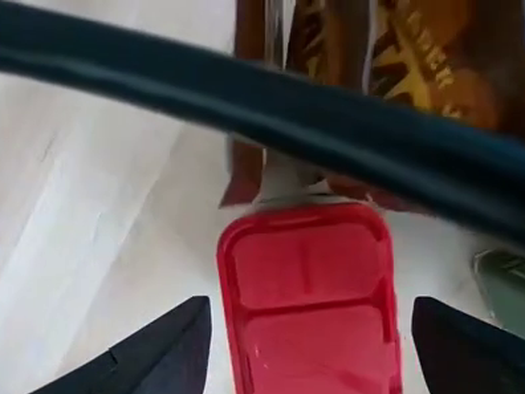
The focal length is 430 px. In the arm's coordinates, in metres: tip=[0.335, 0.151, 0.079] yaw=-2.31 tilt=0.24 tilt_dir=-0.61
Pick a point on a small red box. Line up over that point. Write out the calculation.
Small red box: pixel (306, 342)
Spot straight below the gripper: (313, 306)
Gap right in the picture: about -0.003 m
Gap up in the picture: about -0.010 m
Picture right, in the arm's axes = (cos(yaw), sin(yaw)) = (cos(-2.31), sin(-2.31)) = (-0.674, -0.739)
Picture up, in the arm's axes = (-sin(yaw), cos(yaw)) = (0.739, -0.674)
Move = gap right * picture right + gap up * picture up = -0.003 * (-0.674, -0.739) + (-0.010) * (0.739, -0.674) = (-0.005, 0.009) m
New position = tip + move = (0.335, 0.151) + (-0.005, 0.009) = (0.330, 0.160) m
Length of the move = sqrt((-0.005)^2 + 0.009^2) = 0.010 m
Lined up already (within 0.02 m)? 0.010 < 0.02, so yes
